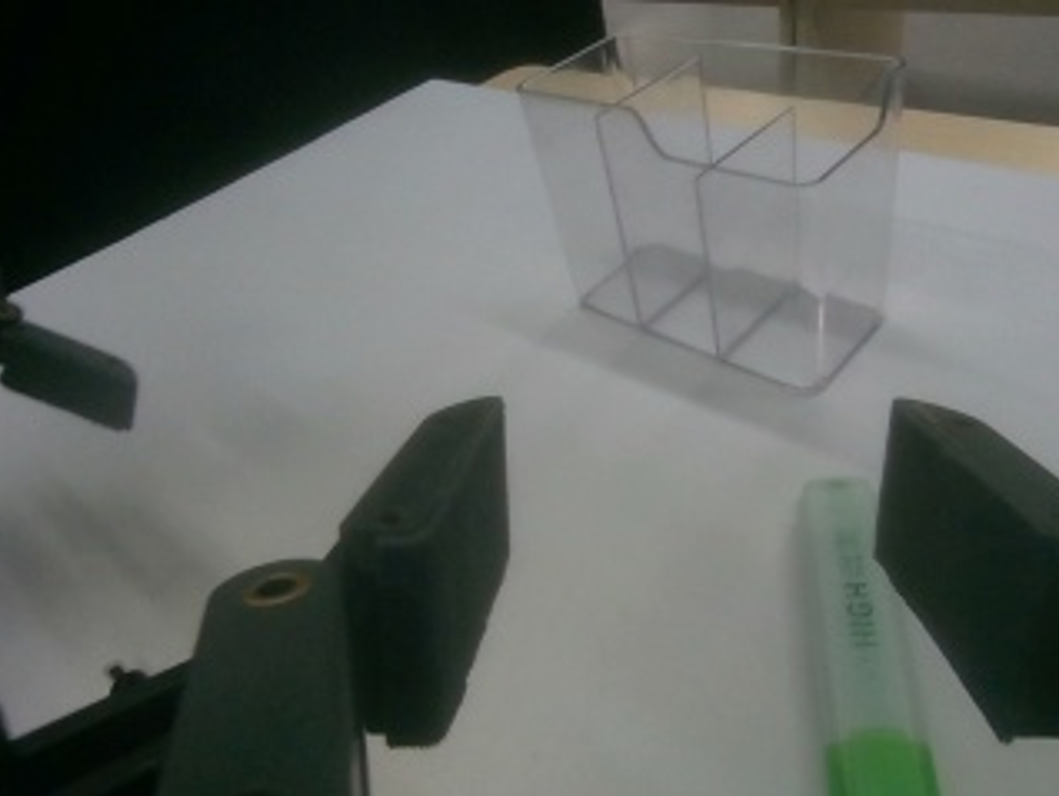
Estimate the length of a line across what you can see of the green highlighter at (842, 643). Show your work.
Actual size ~ 2.5 cm
Edges: (809, 648), (905, 635)
Apparent size = sqrt((905 - 809)**2 + (648 - 635)**2) = 97 px
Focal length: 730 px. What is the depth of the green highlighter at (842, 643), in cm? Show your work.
Depth = focal length * actual size / apparent size = 730 * 2.5 / 97 = 18.8 cm
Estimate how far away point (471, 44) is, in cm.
131.1
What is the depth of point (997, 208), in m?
0.341
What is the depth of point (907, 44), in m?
2.246
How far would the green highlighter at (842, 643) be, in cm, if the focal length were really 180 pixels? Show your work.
Depth = focal length * actual size / apparent size = 180 * 2.5 / 97 = 4.6 cm
